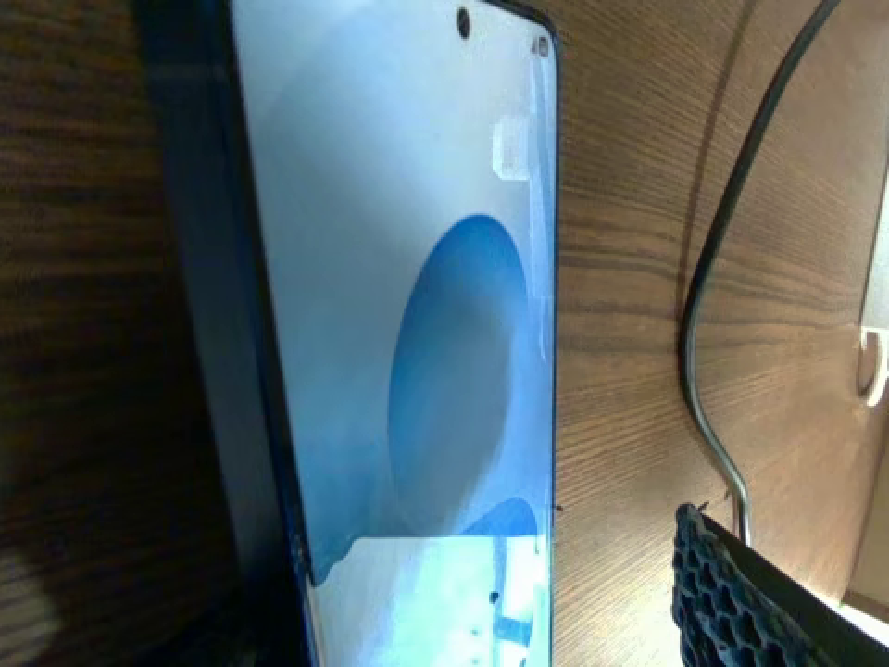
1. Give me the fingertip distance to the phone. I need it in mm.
67 mm
